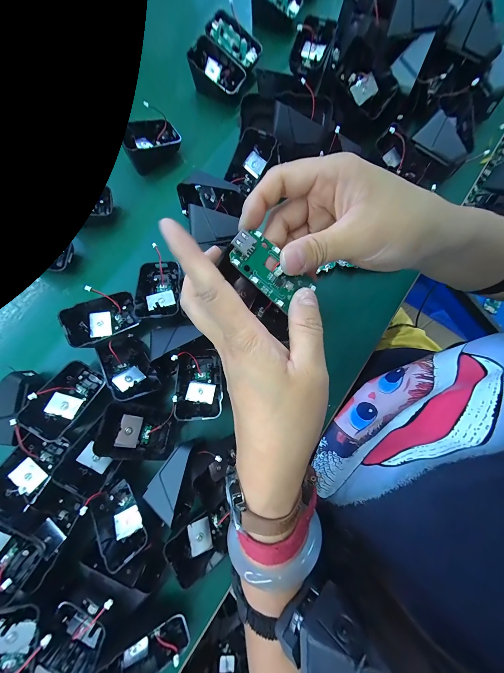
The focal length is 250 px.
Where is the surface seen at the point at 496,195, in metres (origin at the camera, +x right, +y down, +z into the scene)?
(0.221, -0.127, 0.222)

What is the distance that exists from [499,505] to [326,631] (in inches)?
4.48

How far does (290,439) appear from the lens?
0.422 ft

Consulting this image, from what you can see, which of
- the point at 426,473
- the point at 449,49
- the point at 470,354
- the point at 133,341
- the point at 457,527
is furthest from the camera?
the point at 449,49

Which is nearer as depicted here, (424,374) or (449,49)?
(424,374)

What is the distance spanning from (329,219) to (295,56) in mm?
304

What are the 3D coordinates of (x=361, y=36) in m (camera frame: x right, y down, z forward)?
(0.115, -0.314, 0.258)

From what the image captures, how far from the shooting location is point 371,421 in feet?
0.779

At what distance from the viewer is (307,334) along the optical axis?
5.52 inches

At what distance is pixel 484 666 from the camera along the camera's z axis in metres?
0.087

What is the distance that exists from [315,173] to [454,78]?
396mm

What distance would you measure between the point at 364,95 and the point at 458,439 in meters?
0.366

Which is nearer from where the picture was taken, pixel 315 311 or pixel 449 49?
pixel 315 311

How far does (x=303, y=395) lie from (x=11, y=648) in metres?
0.302

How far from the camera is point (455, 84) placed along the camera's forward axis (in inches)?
13.71

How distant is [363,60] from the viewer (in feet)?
0.868

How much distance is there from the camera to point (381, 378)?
26.1 cm

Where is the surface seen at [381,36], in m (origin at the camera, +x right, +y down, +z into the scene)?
(0.136, -0.315, 0.257)

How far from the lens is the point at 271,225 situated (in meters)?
0.166

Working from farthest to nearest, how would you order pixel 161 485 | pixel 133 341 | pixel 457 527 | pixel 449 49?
pixel 449 49, pixel 133 341, pixel 161 485, pixel 457 527

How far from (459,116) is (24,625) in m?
0.670

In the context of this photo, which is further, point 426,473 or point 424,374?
point 424,374

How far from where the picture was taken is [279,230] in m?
0.167
